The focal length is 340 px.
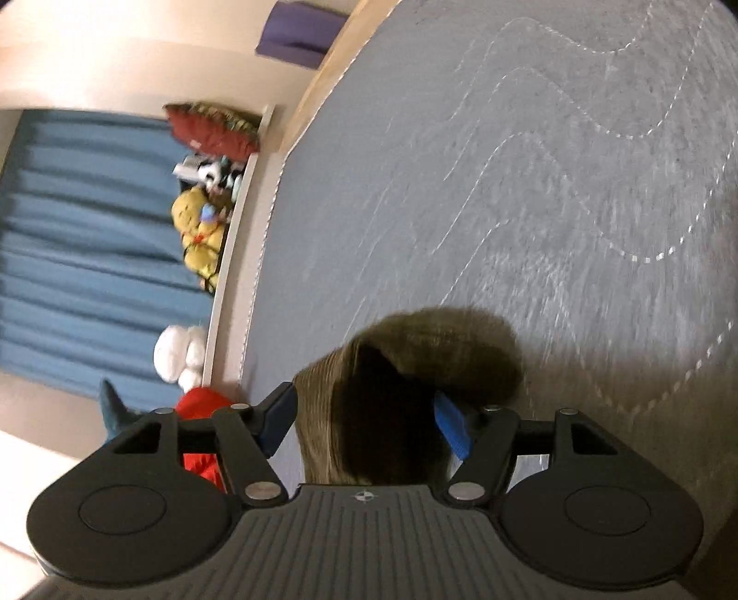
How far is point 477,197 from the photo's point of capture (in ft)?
0.620

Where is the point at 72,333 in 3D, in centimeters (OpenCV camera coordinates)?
(-169.5, 12.9, 143.6)

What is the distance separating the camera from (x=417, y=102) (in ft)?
0.936

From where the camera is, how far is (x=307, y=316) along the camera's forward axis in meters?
0.490

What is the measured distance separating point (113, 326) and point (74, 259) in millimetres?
455

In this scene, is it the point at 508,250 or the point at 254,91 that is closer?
the point at 508,250

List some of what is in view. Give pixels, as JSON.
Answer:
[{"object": "pants", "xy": [415, 365]}]

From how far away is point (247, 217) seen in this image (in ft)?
3.868

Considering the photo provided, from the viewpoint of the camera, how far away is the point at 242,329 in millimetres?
1220

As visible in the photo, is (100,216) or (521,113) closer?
(521,113)

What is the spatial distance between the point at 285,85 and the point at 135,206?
3.546 feet

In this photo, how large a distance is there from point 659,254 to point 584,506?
0.092 metres

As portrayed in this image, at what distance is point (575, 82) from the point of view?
0.121m

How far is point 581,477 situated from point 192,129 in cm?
134.4

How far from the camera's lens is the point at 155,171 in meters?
1.534

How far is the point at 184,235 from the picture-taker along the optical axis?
4.186ft

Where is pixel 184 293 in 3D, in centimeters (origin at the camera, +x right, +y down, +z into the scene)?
(-97.3, -9.4, 165.4)

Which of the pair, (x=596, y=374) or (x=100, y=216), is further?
(x=100, y=216)
